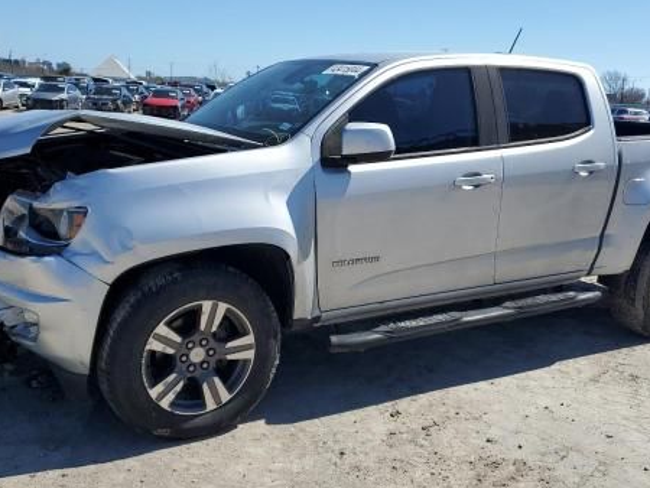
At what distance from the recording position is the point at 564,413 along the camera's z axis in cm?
400

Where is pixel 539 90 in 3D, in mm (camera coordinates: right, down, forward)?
(1372, -984, 4520)

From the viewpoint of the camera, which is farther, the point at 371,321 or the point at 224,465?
the point at 371,321

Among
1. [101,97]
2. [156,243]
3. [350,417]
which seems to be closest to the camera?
[156,243]

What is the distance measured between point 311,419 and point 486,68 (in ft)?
7.57

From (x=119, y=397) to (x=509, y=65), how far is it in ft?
9.76

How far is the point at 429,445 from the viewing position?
11.8ft

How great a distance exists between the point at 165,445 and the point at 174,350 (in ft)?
1.59

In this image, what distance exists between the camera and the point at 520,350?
4939 millimetres

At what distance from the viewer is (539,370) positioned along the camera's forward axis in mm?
4609

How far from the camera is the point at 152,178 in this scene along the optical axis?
324 cm

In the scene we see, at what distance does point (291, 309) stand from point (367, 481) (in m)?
0.93

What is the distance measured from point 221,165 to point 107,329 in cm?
91

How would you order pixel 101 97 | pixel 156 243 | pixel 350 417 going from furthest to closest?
pixel 101 97 → pixel 350 417 → pixel 156 243

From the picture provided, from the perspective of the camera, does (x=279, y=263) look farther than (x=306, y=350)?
No

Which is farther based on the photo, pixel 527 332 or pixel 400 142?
pixel 527 332

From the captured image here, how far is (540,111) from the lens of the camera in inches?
177

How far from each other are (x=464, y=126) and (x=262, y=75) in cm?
148

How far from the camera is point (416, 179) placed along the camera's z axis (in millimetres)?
3870

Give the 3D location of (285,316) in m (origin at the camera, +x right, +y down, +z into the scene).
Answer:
(-0.21, 0.38, 3.79)

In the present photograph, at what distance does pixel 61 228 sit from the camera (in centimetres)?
320

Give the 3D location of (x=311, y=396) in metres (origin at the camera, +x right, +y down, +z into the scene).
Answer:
(-0.08, 0.86, 4.09)

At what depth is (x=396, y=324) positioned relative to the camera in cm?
399
